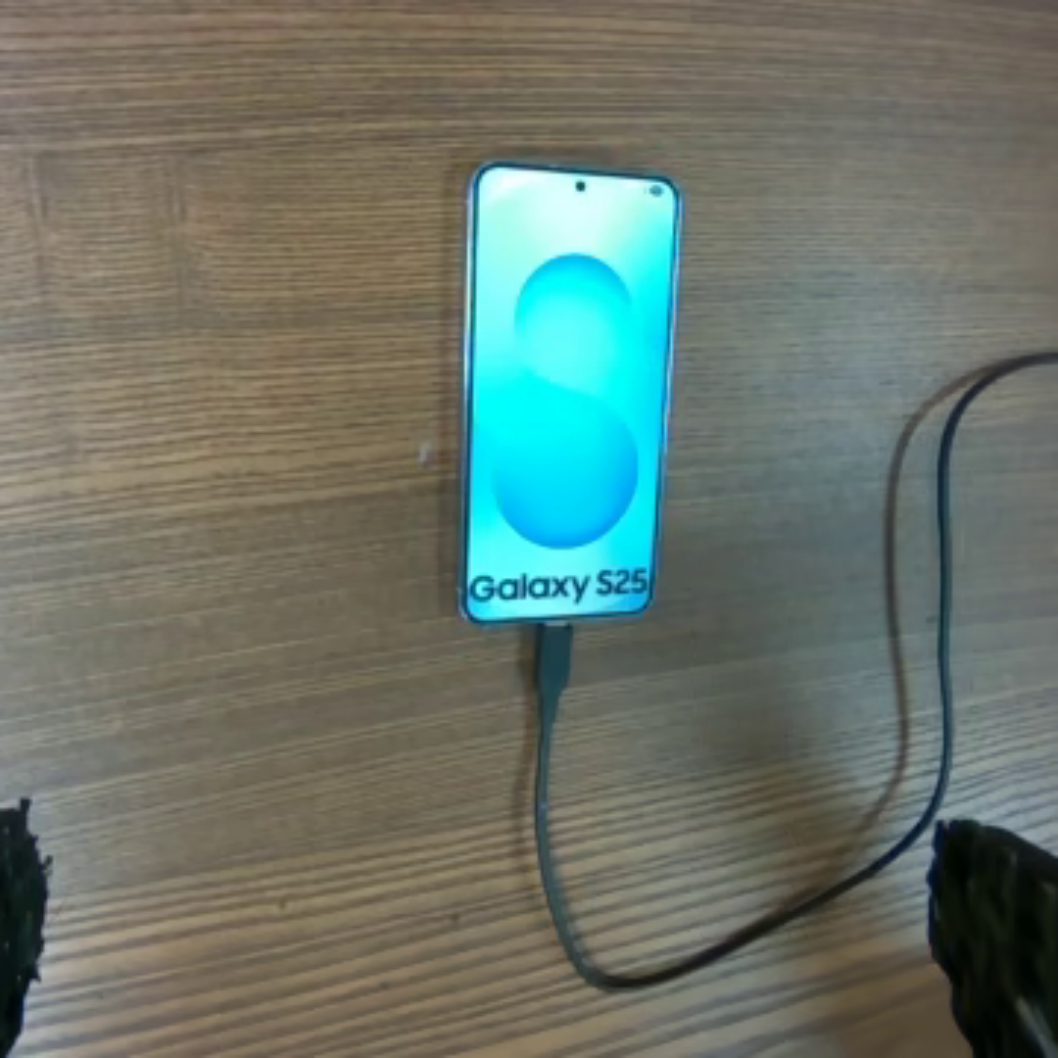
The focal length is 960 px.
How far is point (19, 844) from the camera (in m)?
0.093
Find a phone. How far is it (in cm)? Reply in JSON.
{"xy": [571, 274], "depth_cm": 30.1}
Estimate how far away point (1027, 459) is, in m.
0.387
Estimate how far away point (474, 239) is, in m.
0.291
